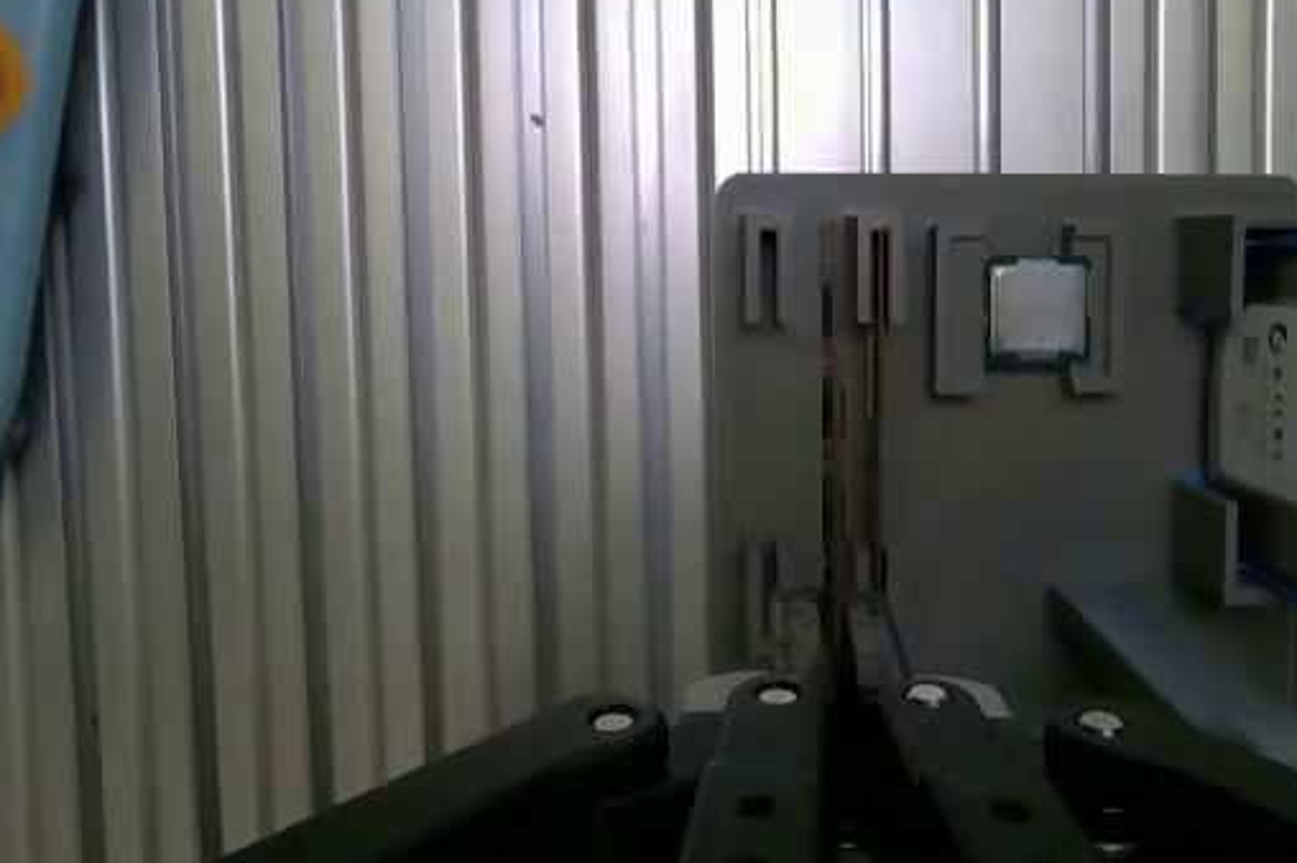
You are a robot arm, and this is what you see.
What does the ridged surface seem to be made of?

It seems to be made of metal.

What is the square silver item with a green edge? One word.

Processor

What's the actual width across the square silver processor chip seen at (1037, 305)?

3.3 cm

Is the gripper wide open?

No, its jaws are close together.

